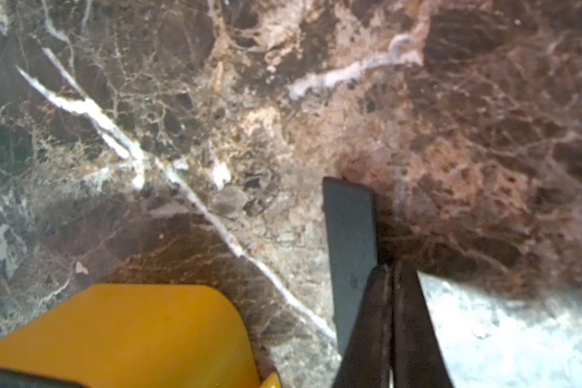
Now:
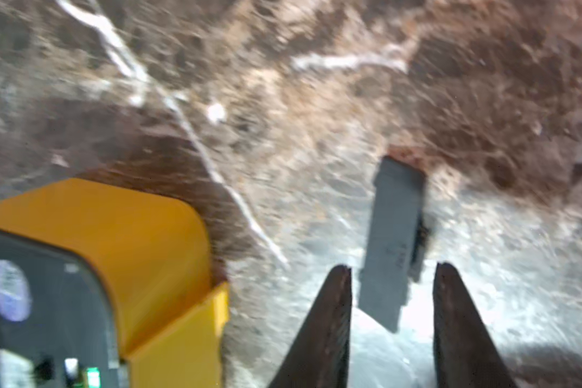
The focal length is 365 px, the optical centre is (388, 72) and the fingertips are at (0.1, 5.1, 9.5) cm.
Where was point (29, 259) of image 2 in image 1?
out of view
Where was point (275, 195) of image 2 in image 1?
[305, 257]
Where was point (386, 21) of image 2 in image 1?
[384, 9]
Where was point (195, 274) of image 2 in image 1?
[235, 372]
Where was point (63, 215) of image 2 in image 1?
[74, 337]
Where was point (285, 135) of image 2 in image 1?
[299, 181]
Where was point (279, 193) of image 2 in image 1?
[309, 253]
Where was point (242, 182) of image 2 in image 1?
[266, 248]
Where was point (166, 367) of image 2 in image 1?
out of view
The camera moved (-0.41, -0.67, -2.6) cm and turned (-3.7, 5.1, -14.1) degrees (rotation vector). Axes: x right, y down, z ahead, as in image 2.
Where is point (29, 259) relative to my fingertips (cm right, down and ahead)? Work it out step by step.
Same point in image 1: out of view, so can't triangulate
Depth by eye ≈ 13.3 cm
Right of the camera ≈ -13.1 cm
Down from the camera ≈ 6.3 cm
From the fingertips = (right, down, depth) - fingertips = (-13.1, 6.3, 13.3) - (0.1, 5.1, 9.5) = (-13.2, 1.2, 3.8) cm
If I closed now, would that point be between the fingertips? no
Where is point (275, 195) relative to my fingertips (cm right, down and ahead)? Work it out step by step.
Same point in image 1: (305, 257)
Lens distortion: small
With the camera's turn undone = (305, 257) rotated by (3.7, -5.1, 14.1) degrees = (233, 204)
Disparity in x = 233 - 275 = -42 px
Pixels from centre = 233 - 388 = -155 px
Depth = (focal length × move right - pixels from centre × move ahead) / disparity = (365 × (-0.41) - (-155) × (-2.6)) / (-42) = (-149.65 - 403) / (-42) = -552.65 / (-42) = 13.2 cm
Right of the camera ≈ -4.1 cm
Down from the camera ≈ 4.1 cm
From the fingertips = (right, down, depth) - fingertips = (-4.1, 4.1, 13.2) - (0.1, 5.1, 9.5) = (-4.2, -1.0, 3.7) cm
If I closed now, would that point be between the fingertips? no
